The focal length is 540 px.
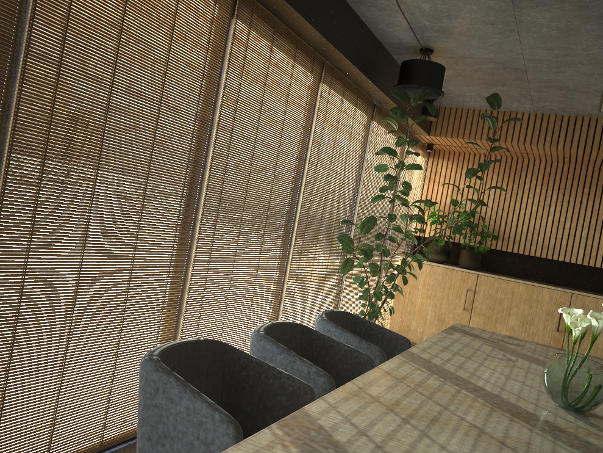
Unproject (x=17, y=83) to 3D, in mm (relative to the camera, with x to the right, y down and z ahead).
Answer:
(-1263, -636, 2411)

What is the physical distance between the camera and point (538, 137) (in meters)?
7.19

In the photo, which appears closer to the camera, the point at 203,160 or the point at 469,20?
the point at 203,160

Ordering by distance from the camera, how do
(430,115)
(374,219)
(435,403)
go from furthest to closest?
(430,115), (374,219), (435,403)

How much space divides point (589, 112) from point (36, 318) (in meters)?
6.54

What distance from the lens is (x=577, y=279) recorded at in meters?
7.95

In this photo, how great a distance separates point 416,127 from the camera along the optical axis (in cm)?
731

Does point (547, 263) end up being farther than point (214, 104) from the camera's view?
Yes

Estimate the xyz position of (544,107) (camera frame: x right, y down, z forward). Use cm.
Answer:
(304, -149, 676)

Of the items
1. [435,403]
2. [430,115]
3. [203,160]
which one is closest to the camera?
[435,403]

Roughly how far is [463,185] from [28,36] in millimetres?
7228

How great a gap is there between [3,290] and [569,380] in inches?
104

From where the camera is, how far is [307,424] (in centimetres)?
183

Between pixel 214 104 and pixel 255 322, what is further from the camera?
pixel 255 322

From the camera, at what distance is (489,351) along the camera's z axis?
369 cm

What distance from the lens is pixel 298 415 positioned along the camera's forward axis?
190cm

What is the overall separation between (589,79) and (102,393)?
17.3 feet

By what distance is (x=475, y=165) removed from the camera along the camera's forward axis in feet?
27.9

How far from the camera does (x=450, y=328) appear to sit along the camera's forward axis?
4427 mm

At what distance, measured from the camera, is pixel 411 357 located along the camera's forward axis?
3.11 metres

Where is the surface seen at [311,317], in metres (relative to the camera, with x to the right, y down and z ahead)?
(0.11, 0.96, 5.69)

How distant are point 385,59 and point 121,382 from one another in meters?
4.11

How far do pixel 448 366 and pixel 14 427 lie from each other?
2.28 metres
